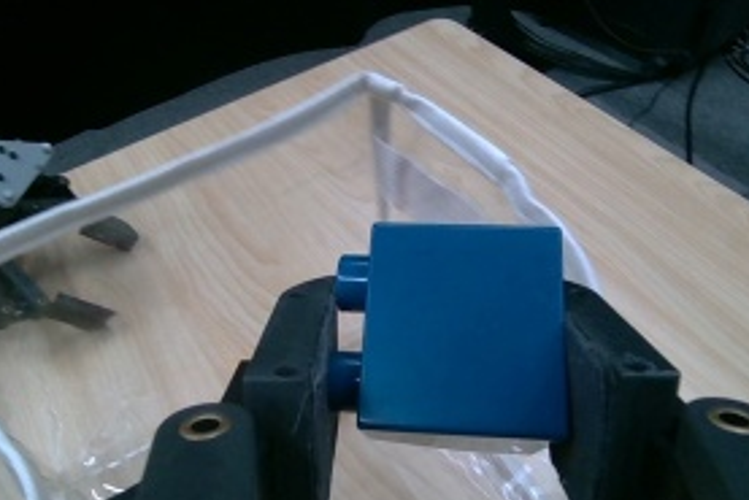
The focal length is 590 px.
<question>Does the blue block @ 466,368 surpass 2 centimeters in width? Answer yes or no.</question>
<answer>yes</answer>
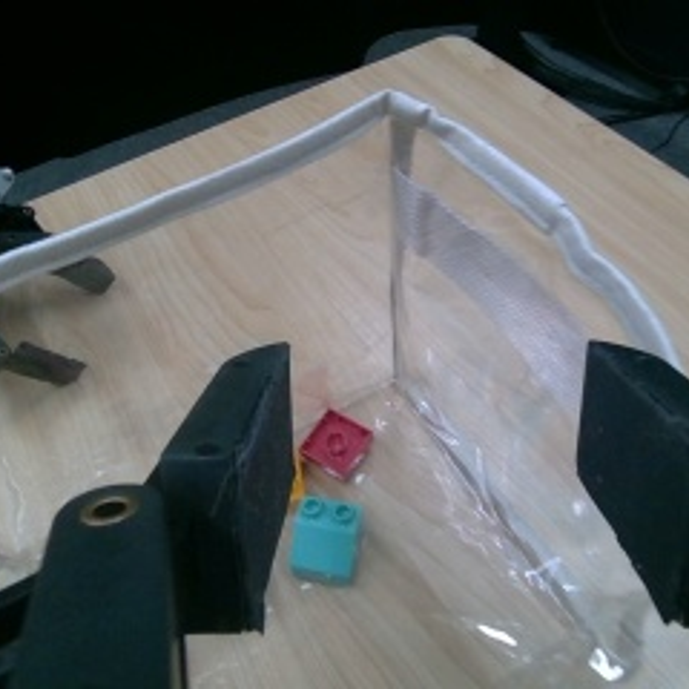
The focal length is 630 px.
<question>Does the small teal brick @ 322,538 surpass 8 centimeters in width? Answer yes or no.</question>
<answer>no</answer>
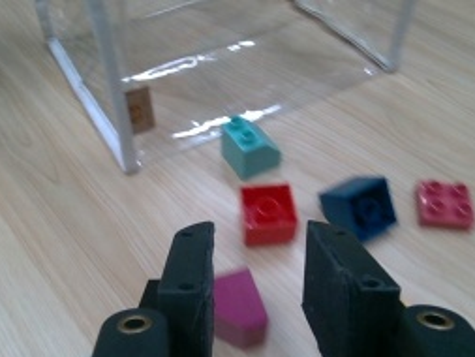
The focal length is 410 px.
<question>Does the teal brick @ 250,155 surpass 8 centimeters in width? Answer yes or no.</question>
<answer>no</answer>
